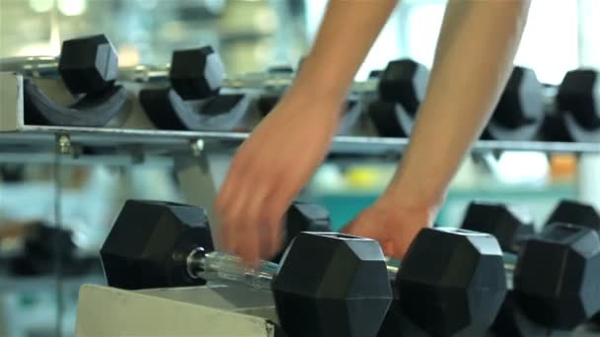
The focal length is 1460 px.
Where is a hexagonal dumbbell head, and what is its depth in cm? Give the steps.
Location: (154, 244)
Opposite edges: (104, 269), (206, 219)
Apparent span = √((206 - 104)² + (269 - 219)²) = 114 px
Actual span ≈ 11.0 cm
Depth = focal length × actual span / apparent span = 1460 × 11.0 / 114 = 140.9 cm
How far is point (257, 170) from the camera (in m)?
1.297
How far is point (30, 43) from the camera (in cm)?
193.0
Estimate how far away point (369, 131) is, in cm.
186.9
